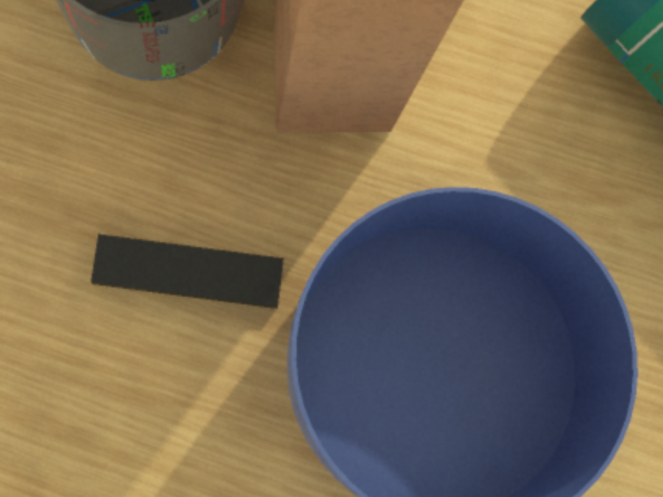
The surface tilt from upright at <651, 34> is 36°.
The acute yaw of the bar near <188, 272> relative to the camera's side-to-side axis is 6°.
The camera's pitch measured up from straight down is 11°.
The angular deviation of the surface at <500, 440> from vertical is 90°.
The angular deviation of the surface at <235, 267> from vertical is 90°.
